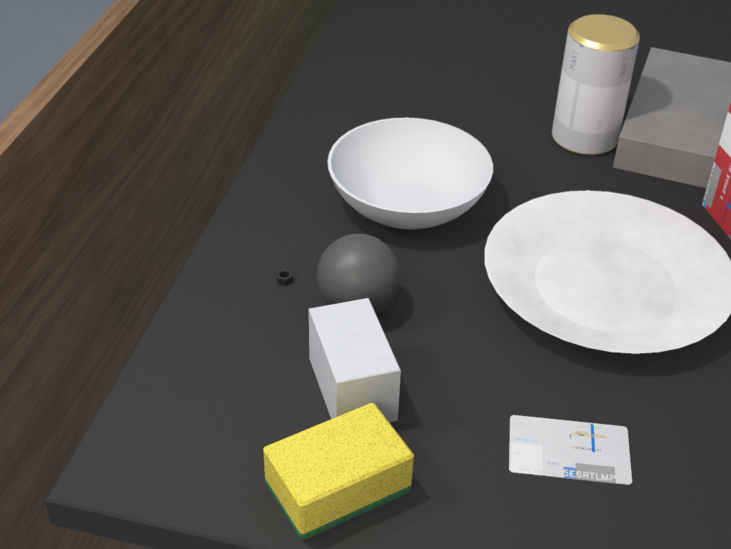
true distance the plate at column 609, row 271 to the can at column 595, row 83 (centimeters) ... 19.4
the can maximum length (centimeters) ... 13.4
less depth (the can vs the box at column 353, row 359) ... box
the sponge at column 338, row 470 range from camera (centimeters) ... 71.2
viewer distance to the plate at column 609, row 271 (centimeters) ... 92.6
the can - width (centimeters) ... 6.5
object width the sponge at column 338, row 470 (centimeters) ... 6.5
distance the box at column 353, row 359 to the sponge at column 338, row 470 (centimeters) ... 9.0
